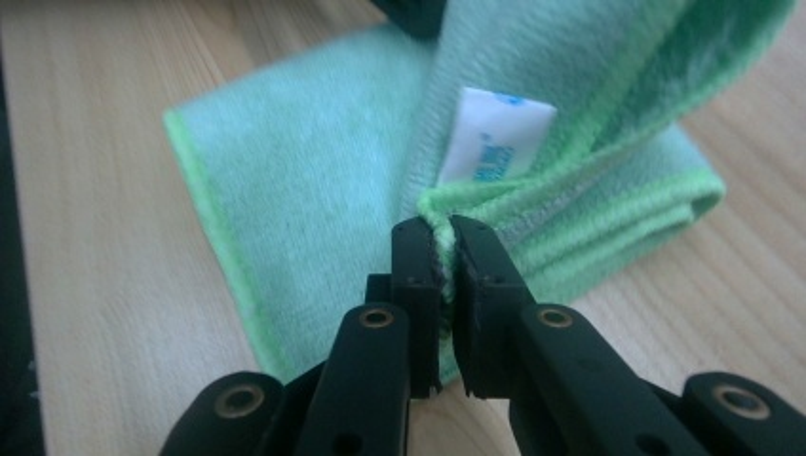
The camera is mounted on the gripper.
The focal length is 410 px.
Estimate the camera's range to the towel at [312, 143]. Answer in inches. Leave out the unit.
5.1
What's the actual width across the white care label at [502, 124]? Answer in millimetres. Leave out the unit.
20
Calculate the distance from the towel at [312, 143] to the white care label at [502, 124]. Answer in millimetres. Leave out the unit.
62
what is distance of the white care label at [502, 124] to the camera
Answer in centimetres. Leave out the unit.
9.6
